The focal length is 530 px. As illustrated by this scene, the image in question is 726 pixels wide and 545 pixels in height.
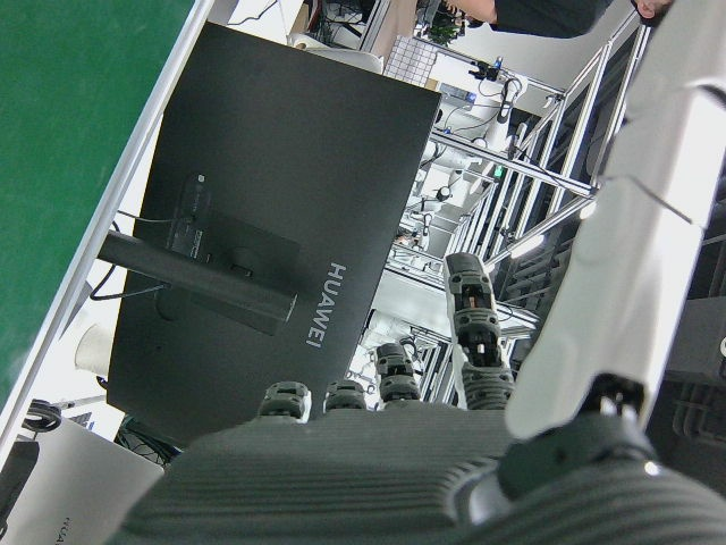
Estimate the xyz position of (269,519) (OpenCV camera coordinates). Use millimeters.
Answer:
(-15, 37, 80)

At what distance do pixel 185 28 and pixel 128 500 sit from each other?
0.719m

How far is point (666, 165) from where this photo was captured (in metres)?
0.076

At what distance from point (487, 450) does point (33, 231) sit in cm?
20.9

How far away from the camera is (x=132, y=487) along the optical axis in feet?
2.519

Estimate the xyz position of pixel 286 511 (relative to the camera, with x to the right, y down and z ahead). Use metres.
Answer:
(-0.012, 0.036, 0.081)

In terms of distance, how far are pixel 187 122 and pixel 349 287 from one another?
0.927ft

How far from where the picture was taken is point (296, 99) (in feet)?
1.997

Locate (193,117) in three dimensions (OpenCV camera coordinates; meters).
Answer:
(-0.208, -0.193, 0.638)

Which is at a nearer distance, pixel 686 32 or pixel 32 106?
pixel 686 32

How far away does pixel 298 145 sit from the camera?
0.616 m

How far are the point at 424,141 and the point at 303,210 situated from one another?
0.533 feet

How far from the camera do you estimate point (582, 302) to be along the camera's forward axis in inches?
3.07

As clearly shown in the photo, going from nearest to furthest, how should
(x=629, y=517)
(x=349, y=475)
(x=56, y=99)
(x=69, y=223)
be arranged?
(x=629, y=517) < (x=349, y=475) < (x=56, y=99) < (x=69, y=223)

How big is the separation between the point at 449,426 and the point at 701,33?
7.8 cm

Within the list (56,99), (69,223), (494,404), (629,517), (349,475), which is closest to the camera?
(629,517)

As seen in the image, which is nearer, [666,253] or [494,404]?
[666,253]

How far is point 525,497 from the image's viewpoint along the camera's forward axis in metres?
0.071

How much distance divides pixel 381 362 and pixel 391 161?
400mm

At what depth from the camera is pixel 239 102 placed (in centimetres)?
62.4

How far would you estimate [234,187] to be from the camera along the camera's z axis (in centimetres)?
64.1

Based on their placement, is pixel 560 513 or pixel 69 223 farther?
pixel 69 223

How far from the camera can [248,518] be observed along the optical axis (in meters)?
0.081
